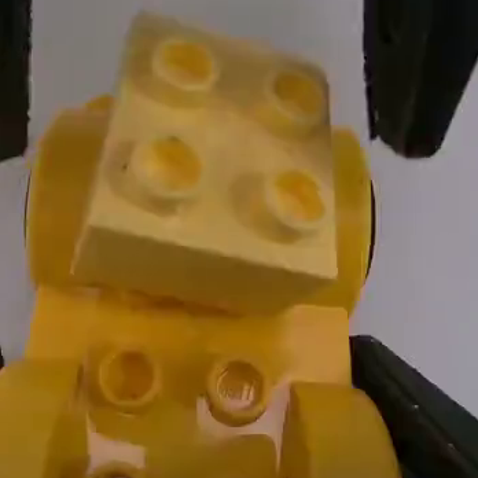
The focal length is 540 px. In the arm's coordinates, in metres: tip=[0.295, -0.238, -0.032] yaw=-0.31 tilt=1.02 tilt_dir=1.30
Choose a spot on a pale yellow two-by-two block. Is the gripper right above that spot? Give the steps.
Pale yellow two-by-two block: at (205, 171)
Spot straight below the gripper: (176, 368)
Error right in the image ≈ 0.007 m
Error up in the image ≈ 0.016 m
Image right, in the arm's axes = (cos(yaw), sin(yaw)) = (cos(-0.31), sin(-0.31)) = (0.952, -0.305)
Image up, in the arm's axes = (-sin(yaw), cos(yaw)) = (0.305, 0.952)
Move = error right × image right + error up × image up = 0.007 × (0.952, -0.305) + 0.016 × (0.305, 0.952) = (0.012, 0.013) m
Goal = tip + move = (0.295, -0.238) + (0.012, 0.013) = (0.307, -0.225) m
Length of the move = √(0.012² + 0.013²) = 0.018 m
Lined up (within 0.02 m)? 0.018 < 0.02, so yes
